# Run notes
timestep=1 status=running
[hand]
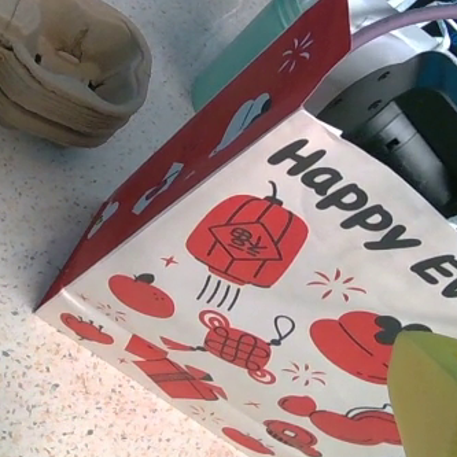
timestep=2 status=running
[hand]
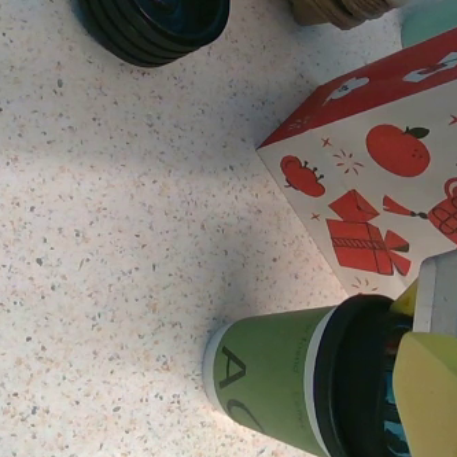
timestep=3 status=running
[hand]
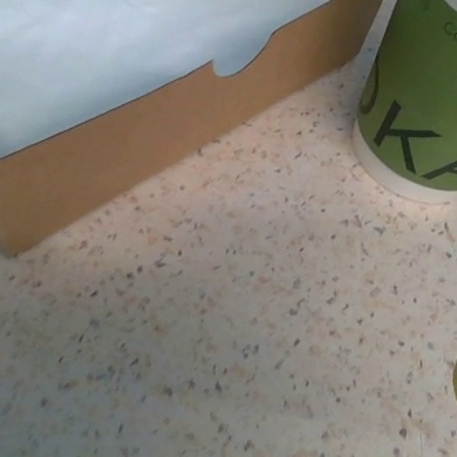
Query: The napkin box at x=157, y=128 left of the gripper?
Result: Yes.
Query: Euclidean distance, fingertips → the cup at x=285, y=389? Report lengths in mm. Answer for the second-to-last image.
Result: The cup at x=285, y=389 is 191 mm away.
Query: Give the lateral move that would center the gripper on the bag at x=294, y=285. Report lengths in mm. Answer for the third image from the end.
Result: 45 mm to the right.
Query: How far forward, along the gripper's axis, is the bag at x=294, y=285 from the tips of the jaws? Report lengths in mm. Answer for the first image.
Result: The bag at x=294, y=285 is 119 mm ahead.
